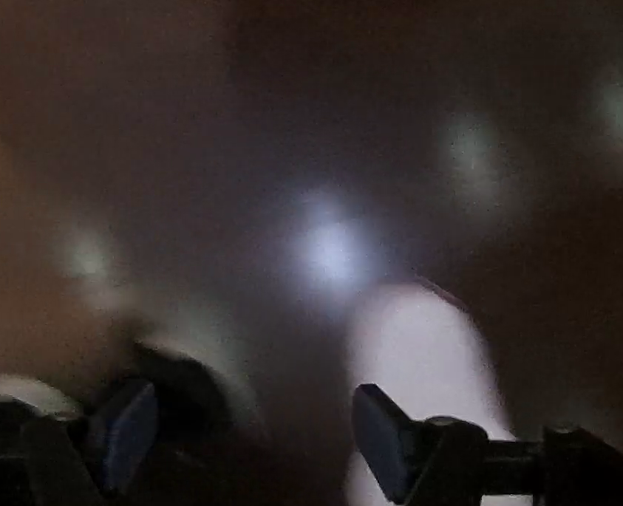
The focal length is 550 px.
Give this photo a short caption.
Blurry gripper view of dark surface

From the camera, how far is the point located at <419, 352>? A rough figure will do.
The depth is 396 mm.

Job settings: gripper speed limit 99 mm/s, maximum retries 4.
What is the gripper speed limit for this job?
The gripper speed limit is 99 mm/s.

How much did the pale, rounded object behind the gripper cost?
The photo can't show what the pale object cost.

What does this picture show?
A blurry view past dark gripper jaws shows a pale, rounded elongated object against a dark brownish surface with hazy spots of light.

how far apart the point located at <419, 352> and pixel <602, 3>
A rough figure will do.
approx 468 mm

